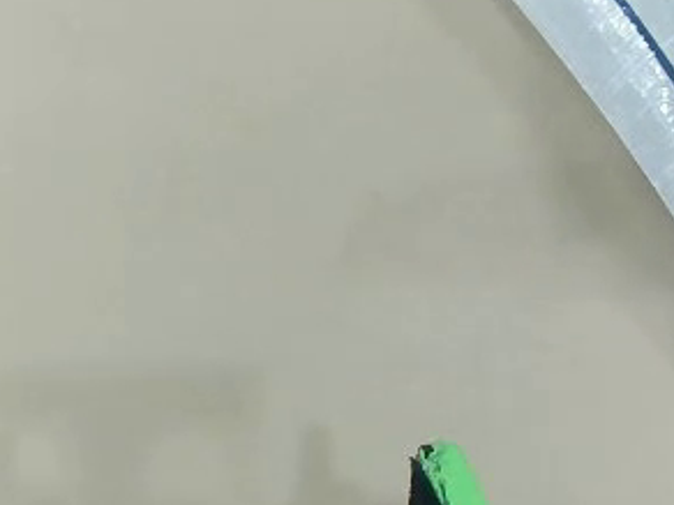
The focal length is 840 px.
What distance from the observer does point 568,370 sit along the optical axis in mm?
254

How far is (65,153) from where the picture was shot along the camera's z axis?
0.822 ft

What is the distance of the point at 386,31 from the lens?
0.858 ft

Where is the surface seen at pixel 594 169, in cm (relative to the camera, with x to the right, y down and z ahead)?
(8.3, -2.7, 26.1)

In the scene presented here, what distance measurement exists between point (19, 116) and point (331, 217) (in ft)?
0.342

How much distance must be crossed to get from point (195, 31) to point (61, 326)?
10.2 centimetres

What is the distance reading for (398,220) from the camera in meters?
0.255

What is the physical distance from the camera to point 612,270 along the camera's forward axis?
25.8 cm

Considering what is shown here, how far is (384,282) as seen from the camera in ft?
0.829

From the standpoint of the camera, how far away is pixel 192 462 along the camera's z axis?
0.243 metres

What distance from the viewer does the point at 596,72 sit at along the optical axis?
0.244 m

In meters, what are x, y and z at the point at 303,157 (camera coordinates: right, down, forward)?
(-0.010, -0.029, 0.255)

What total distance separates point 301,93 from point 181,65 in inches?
1.53

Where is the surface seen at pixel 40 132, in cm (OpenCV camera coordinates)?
(-9.3, -3.9, 25.1)

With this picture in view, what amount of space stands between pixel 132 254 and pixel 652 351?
0.167 metres

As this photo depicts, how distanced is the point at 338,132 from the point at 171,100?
0.053 meters

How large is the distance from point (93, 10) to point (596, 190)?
6.77 inches

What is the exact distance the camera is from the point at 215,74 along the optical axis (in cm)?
25.6
